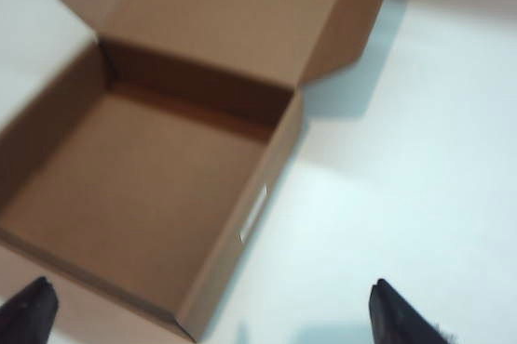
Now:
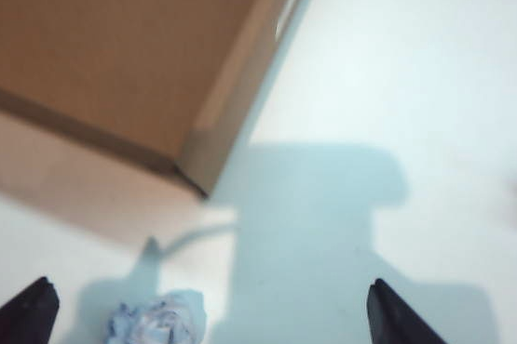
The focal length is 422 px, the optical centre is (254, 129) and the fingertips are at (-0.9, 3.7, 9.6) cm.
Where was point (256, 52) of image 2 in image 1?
[225, 253]
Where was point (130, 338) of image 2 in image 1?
out of view
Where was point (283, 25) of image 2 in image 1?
[249, 232]
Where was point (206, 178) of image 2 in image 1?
[195, 328]
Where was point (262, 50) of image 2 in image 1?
[231, 250]
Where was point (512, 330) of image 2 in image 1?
out of view
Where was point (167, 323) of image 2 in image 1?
out of view
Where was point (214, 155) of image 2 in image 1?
[200, 314]
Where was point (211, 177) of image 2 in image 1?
[199, 328]
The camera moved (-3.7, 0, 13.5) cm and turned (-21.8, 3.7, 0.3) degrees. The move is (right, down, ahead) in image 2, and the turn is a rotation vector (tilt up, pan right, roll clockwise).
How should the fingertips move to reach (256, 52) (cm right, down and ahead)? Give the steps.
Match in image 1: (225, 253)
Lens distortion: small
Corrected for the turn = (225, 253) rotated by (21.8, -3.7, -0.3) degrees = (199, 89)
Disparity in x = 199 - 256 = -57 px
Pixels from centre = 199 - 254 = -55 px
Depth = (focal length × move right - pixels from centre × move ahead) / disparity = (422 × (-3.7) - (-55) × 13.5) / (-57) = (-1561.4 - (-742.5)) / (-57) = -818.9 / (-57) = 14.4 cm
Right of the camera = (x - centre x) × depth / focal length = (256 - 254) × 14.4 / 422 = 0.1 cm
Down from the camera = (y - centre y) × depth / focal length = (52 - 129) × 14.4 / 422 = -2.6 cm
From the fingertips = (right, down, depth) - fingertips = (0.1, -2.6, 14.4) - (-0.9, 3.7, 9.6) = (1.0, -6.3, 4.8) cm
If I closed now, would that point be between the fingertips? no
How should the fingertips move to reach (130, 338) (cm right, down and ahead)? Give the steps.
Match in image 1: out of view, so can't triangulate
Estimated depth ≈ 14.3 cm
Right of the camera = (x - centre x) × depth / focal length = (130 - 254) × 14.3 / 422 = -4.2 cm
Down from the camera = (y - centre y) × depth / focal length = (338 - 129) × 14.3 / 422 = 7.1 cm
From the fingertips = (right, down, depth) - fingertips = (-4.2, 7.1, 14.3) - (-0.9, 3.7, 9.6) = (-3.3, 3.4, 4.7) cm
If I closed now, would that point be between the fingertips? no
